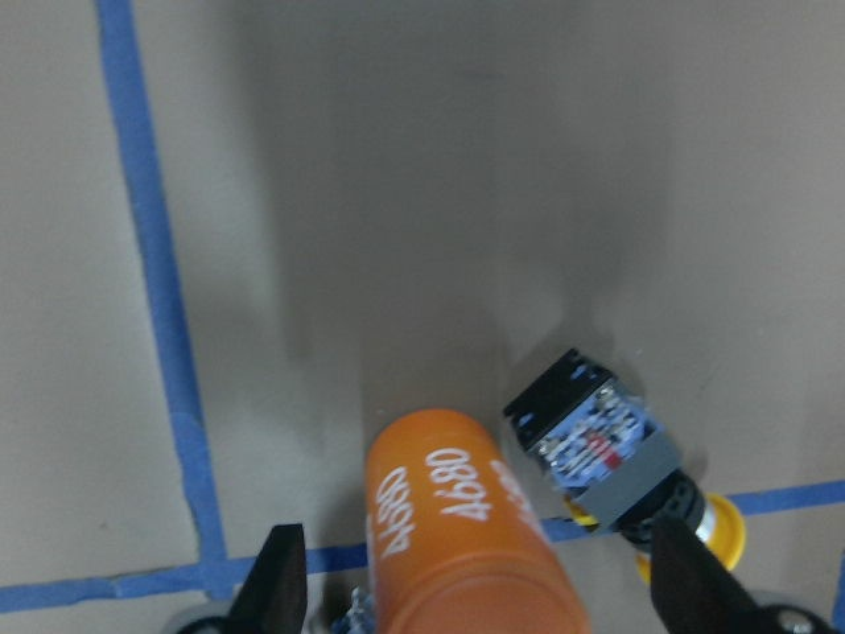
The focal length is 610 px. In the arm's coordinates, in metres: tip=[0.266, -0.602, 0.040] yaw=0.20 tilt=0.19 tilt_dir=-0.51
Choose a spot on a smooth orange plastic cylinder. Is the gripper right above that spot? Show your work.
Smooth orange plastic cylinder: pixel (465, 562)
Where the gripper would land: (442, 456)
Error right in the image ≈ -0.008 m, ignoring height (the point only appears right of the landing spot because of the viewpoint)
Error up in the image ≈ 0.015 m, ignoring height (the point only appears below the landing spot because of the viewpoint)
Image right, in the arm's axes = (cos(yaw), sin(yaw)) = (cos(0.20), sin(0.20)) = (0.980, 0.199)
Image up, in the arm's axes = (-sin(yaw), cos(yaw)) = (-0.199, 0.980)
Move = error right * image right + error up * image up = -0.008 * (0.980, 0.199) + 0.015 * (-0.199, 0.980) = (-0.011, 0.013) m
Target = tip + move = (0.266, -0.602) + (-0.011, 0.013) = (0.255, -0.589) m
Distance to move = sqrt((-0.011)^2 + 0.013^2) = 0.017 m
Lined up (within 0.02 m)? 0.017 < 0.02, so yes
